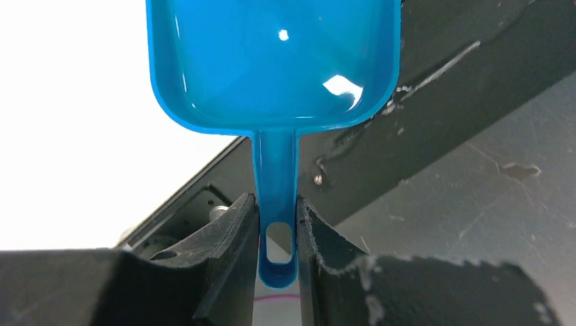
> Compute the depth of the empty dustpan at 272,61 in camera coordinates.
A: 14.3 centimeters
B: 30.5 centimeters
A: 14.3 centimeters
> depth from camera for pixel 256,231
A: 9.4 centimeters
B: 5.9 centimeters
A: 9.4 centimeters
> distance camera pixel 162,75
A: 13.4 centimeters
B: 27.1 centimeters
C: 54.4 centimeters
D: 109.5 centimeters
A: 13.4 centimeters
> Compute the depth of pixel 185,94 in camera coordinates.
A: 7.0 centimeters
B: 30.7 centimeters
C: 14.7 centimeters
C: 14.7 centimeters
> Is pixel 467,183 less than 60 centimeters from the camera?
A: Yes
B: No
A: Yes
